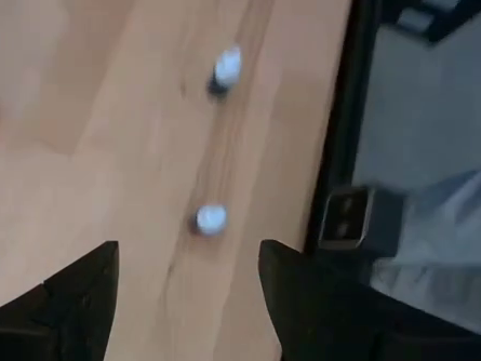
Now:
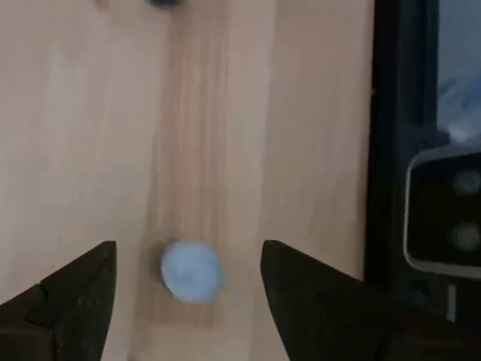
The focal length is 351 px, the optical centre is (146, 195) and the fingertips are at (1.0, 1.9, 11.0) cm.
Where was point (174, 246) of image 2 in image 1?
[204, 207]
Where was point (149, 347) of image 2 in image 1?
[180, 264]
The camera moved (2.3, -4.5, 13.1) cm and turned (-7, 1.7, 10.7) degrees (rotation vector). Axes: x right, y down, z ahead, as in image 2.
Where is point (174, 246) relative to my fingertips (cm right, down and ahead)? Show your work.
Same point in image 1: (204, 207)
Lens distortion: small
Corrected for the turn = (204, 207) rotated by (7, -1.7, -10.7) degrees = (191, 154)
Shift in y = 154 − 246 = -92 px
Pixels from centre = 154 − 195 = -41 px
Depth = (focal length × move down − pixels from centre × move ahead) / shift = (351 × (-4.5) − (-41) × 13.1) / (-92) = (-1579.5 − (-537.1)) / (-92) = -1042.4 / (-92) = 11.3 cm
Right of the camera = (x − centre x) × depth / focal length = (174 − 146) × 11.3 / 351 = 0.9 cm
Down from the camera = (y − centre y) × depth / focal length = (246 − 195) × 11.3 / 351 = 1.6 cm
Offset = (right, down, depth) − fingertips = (0.9, 1.6, 11.3) − (1.0, 1.9, 11.0) = (-0.1, -0.3, 0.3) cm
If I closed now, would that point be between the fingertips? yes
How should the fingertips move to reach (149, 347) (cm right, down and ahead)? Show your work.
Same point in image 1: (180, 264)
Lens distortion: small
Corrected for the turn = (180, 264) rotated by (7, -1.7, -10.7) degrees = (177, 214)
Shift in y = 214 − 347 = -133 px
Pixels from centre = 214 − 195 = 19 px
Depth = (focal length × move down − pixels from centre × move ahead) / shift = (351 × (-4.5) − 19 × 13.1) / (-133) = (-1579.5 − 248.9) / (-133) = -1828.4 / (-133) = 13.7 cm
Right of the camera = (x − centre x) × depth / focal length = (149 − 146) × 13.7 / 351 = 0.1 cm
Down from the camera = (y − centre y) × depth / focal length = (347 − 195) × 13.7 / 351 = 5.9 cm
Offset = (right, down, depth) − fingertips = (0.1, 5.9, 13.7) − (1.0, 1.9, 11.0) = (-0.9, 4.0, 2.7) cm
If I closed now, would that point be between the fingertips? no
